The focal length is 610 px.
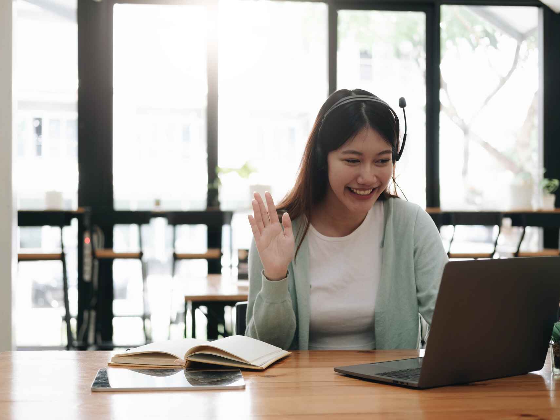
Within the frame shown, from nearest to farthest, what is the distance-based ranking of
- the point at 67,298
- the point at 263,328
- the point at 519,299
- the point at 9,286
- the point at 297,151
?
the point at 519,299
the point at 263,328
the point at 9,286
the point at 67,298
the point at 297,151

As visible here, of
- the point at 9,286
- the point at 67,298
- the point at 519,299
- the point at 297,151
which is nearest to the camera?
the point at 519,299

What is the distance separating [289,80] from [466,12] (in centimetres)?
177

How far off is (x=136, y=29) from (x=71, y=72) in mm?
680

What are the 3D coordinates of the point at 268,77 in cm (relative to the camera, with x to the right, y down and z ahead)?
(-10, -121, 557)

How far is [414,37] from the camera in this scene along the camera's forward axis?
5.64 m

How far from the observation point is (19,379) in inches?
41.8

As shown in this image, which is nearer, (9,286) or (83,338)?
(9,286)

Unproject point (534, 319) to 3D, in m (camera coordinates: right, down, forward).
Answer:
(0.45, 0.20, 1.10)

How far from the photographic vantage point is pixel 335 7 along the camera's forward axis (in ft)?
18.0

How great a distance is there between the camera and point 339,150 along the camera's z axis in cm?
158

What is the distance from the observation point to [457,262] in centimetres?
96

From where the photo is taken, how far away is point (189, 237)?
5.36 meters

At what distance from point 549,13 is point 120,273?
4.53 m

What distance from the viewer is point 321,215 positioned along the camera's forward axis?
174 centimetres

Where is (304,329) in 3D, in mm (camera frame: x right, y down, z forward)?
(61, 299, 1531)

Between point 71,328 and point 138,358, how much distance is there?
13.1 feet

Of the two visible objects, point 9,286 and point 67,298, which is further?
point 67,298

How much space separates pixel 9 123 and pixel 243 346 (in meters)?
1.67

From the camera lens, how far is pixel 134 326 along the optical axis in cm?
518

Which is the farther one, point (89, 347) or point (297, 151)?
point (297, 151)

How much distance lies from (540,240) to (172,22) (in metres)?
3.92

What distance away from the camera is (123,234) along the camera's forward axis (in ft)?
17.2
